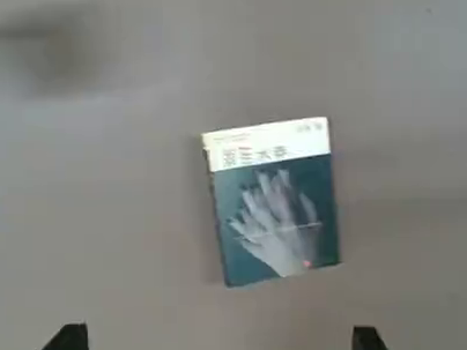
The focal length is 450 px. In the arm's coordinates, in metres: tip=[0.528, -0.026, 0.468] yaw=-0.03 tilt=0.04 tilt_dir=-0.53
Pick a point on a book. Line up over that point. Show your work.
Book: at (269, 169)
Going straight down, the gripper lands at: (235, 178)
Offset right in the picture ≈ 0.045 m
Offset up in the picture ≈ 0.011 m
Picture right, in the arm's axes = (cos(yaw), sin(yaw)) = (cos(-0.03), sin(-0.03)) = (1.000, -0.030)
Picture up, in the arm's axes = (-sin(yaw), cos(yaw)) = (0.030, 1.000)
Move = offset right × picture right + offset up × picture up = 0.045 × (1.000, -0.030) + 0.011 × (0.030, 1.000) = (0.045, 0.010) m
Target = tip + move = (0.528, -0.026) + (0.045, 0.010) = (0.573, -0.016) m
Length of the move = √(0.045² + 0.010²) = 0.046 m
Lined up to begin with (within 0.02 m)? 0.046 ≥ 0.02, so no
